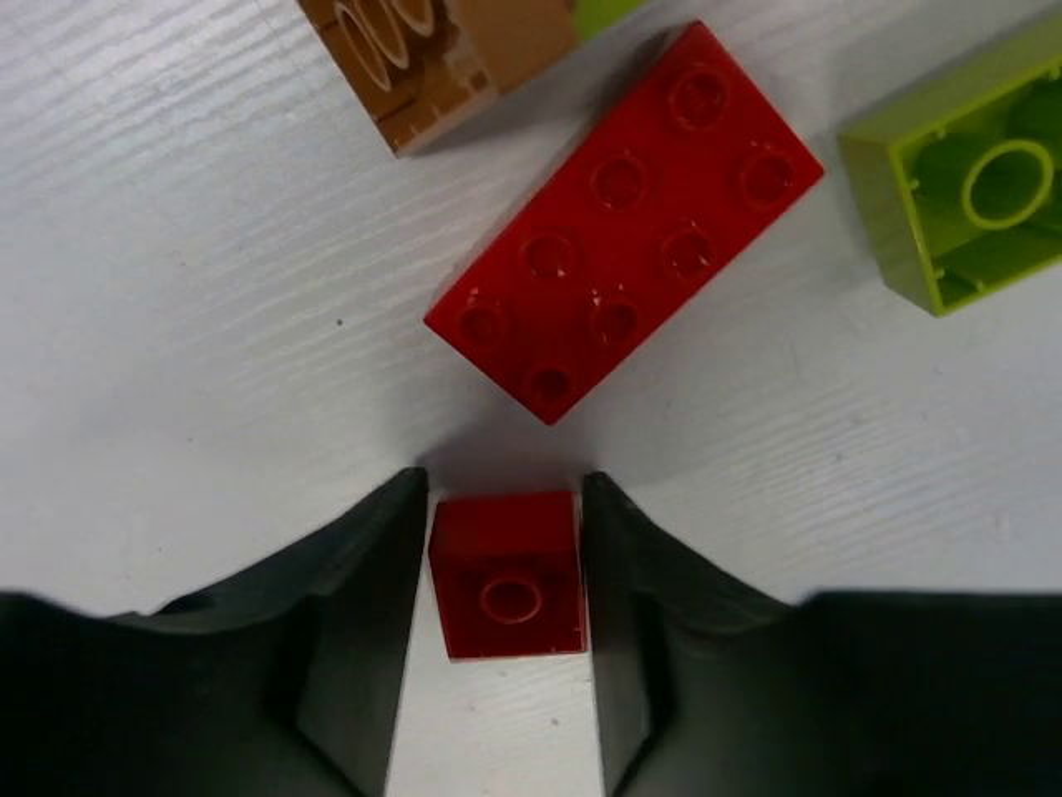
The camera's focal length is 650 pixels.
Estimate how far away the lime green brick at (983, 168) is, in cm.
10.7
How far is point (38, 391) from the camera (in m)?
0.14
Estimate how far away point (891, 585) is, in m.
0.16
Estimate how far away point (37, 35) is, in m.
0.11
